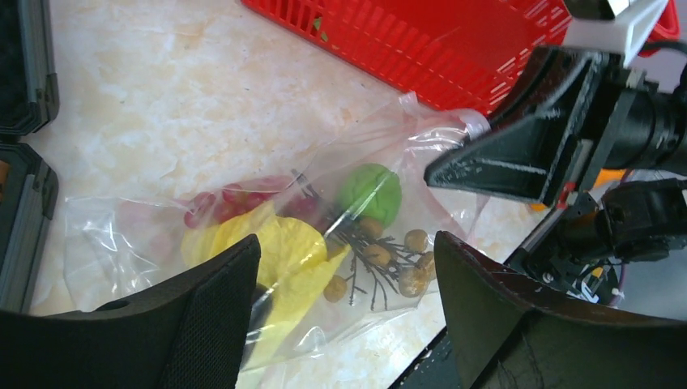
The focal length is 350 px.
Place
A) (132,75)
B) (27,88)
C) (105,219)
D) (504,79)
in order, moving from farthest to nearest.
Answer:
(504,79)
(132,75)
(105,219)
(27,88)

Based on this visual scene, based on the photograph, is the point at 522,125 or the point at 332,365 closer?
the point at 522,125

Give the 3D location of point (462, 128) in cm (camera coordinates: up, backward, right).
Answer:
(4.6, -24.5, 7.9)

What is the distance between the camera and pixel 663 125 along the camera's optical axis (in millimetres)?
224

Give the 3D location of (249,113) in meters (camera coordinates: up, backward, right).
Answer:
(0.093, -0.404, -0.116)

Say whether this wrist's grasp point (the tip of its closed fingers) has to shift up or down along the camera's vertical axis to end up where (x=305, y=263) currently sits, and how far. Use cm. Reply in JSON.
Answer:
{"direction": "down", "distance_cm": 3.1}

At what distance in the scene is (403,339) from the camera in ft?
1.235

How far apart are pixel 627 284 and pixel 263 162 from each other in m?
0.561

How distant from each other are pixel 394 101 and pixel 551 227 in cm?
28.6

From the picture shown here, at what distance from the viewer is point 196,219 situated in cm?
32.2

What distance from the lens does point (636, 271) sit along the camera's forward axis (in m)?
0.540

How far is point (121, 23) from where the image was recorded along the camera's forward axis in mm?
387

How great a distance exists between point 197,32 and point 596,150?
0.426 metres

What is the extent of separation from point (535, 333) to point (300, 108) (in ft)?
1.310

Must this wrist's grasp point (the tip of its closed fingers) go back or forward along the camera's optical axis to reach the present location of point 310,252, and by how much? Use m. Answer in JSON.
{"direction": "forward", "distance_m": 0.108}

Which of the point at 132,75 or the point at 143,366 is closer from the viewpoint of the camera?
the point at 143,366

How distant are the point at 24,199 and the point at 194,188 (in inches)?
5.06

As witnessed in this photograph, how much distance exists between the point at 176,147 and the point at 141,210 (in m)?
0.074

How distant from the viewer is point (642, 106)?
8.81 inches

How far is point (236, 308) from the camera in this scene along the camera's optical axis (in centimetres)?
11.0

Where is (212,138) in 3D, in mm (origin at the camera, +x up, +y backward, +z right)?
(61, -379, -148)

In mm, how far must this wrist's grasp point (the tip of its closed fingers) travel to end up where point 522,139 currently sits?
157

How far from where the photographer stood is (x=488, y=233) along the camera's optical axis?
18.38 inches

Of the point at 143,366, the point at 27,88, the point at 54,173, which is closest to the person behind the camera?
the point at 143,366

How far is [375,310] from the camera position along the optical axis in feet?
1.200

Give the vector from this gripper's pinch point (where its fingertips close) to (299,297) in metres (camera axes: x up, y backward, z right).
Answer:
(-0.056, -0.107, -0.037)
